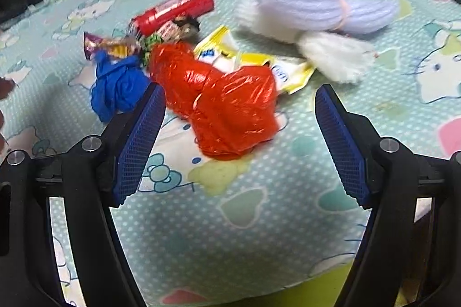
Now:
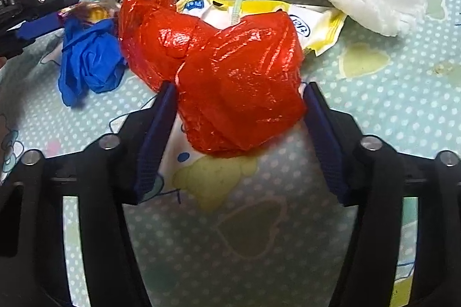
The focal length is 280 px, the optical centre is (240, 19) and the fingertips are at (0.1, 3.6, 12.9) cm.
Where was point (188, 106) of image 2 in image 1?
[201, 123]
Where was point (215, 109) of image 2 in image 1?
[220, 125]
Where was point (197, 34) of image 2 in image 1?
[210, 75]
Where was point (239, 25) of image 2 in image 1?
[239, 72]
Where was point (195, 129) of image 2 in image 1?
[205, 139]
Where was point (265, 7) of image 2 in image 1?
[257, 59]
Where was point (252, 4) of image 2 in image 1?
[249, 56]
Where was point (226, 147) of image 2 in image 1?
[226, 151]
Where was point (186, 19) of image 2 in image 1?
[203, 65]
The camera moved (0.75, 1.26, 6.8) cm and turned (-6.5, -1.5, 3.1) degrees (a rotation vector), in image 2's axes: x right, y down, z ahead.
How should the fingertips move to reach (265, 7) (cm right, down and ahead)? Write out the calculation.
Match in image 1: (257, 59)
Lens distortion: small
Corrected for the turn = (257, 59) rotated by (6.5, 1.5, -3.1) degrees = (265, 26)
Disparity in y = 26 - 7 = 19 px
Pixels from centre = 26 - 19 = 7 px
Depth = (focal length * move down - pixels from centre * move ahead) / disparity = (280 * 1.26 - 7 * 6.8) / 19 = (352.8 - 47.6) / 19 = 305.2 / 19 = 16.1 cm
Right of the camera = (x - centre x) * depth / focal length = (265 - 240) * 16.1 / 280 = 1.4 cm
Down from the camera = (y - centre y) * depth / focal length = (7 - 19) * 16.1 / 280 = -0.7 cm
From the fingertips = (right, down, depth) - fingertips = (1.4, -0.7, 16.1) - (0.1, 3.6, 12.9) = (1.3, -4.3, 3.2) cm
Between the fingers? no
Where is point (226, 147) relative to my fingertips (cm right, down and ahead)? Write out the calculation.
Match in image 1: (226, 151)
Lens distortion: too large to triangulate
Depth by eye ≈ 11.6 cm
Right of the camera ≈ -0.6 cm
Down from the camera ≈ 5.7 cm
From the fingertips = (right, down, depth) - fingertips = (-0.6, 5.7, 11.6) - (0.1, 3.6, 12.9) = (-0.7, 2.1, -1.3) cm
Between the fingers? maybe
